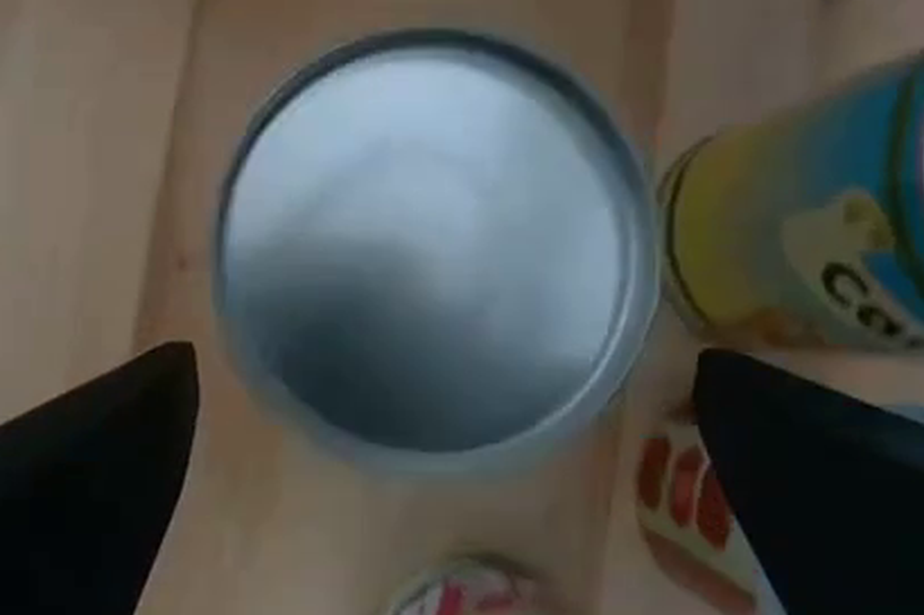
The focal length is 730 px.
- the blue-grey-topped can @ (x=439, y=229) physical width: 7.4 cm
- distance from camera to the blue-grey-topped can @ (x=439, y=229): 12.1 cm
